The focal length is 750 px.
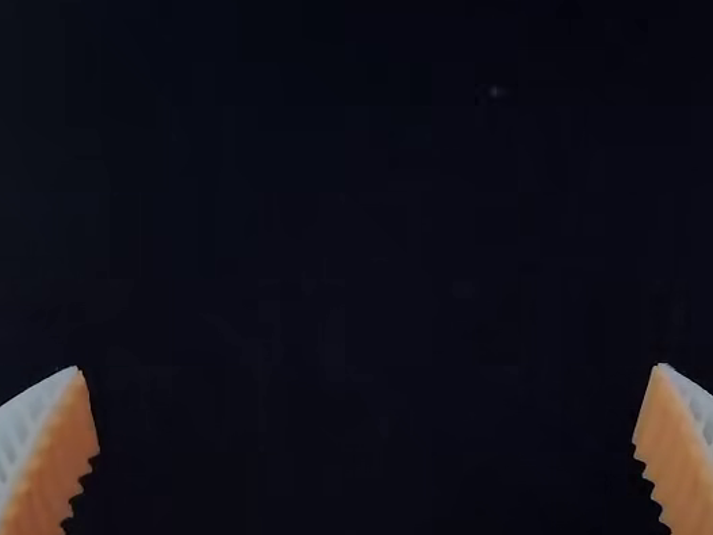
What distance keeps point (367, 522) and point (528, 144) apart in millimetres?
213

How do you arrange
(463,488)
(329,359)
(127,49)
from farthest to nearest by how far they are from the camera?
(127,49)
(329,359)
(463,488)

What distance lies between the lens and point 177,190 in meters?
0.458

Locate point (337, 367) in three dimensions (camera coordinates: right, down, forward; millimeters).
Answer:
(-10, 51, 380)

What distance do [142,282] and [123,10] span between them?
253 mm

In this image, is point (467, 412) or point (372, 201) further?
point (372, 201)

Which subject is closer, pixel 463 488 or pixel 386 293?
pixel 463 488

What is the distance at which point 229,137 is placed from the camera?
45.9cm

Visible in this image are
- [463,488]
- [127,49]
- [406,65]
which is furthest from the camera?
[127,49]

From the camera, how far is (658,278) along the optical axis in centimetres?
34.1

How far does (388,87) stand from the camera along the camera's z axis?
43.3cm

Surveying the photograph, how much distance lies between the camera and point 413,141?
0.414 m

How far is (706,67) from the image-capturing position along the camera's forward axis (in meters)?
0.370

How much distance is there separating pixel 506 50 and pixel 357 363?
20.0cm

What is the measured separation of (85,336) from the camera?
441 mm

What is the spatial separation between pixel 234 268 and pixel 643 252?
0.224m

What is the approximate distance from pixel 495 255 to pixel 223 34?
258 millimetres

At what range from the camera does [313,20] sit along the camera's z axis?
1.553ft

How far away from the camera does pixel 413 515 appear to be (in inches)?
13.35

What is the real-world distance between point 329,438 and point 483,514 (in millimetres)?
88

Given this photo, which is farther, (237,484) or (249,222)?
(249,222)

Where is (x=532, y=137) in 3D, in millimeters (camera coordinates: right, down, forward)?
(95, -70, 391)

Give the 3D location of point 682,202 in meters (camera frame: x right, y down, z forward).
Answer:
(0.167, -0.033, 0.350)
